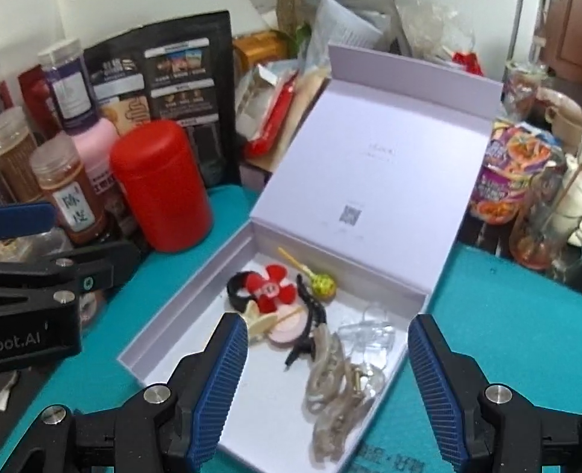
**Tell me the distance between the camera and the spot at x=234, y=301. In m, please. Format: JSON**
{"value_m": 0.394}

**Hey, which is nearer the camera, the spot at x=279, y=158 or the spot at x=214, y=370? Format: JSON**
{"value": "spot at x=214, y=370"}

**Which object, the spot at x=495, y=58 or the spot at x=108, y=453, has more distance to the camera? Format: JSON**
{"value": "spot at x=495, y=58"}

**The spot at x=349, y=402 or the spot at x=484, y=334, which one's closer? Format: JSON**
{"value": "spot at x=349, y=402"}

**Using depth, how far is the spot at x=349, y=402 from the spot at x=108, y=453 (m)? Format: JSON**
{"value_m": 0.252}

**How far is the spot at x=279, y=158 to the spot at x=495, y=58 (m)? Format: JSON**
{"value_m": 0.719}

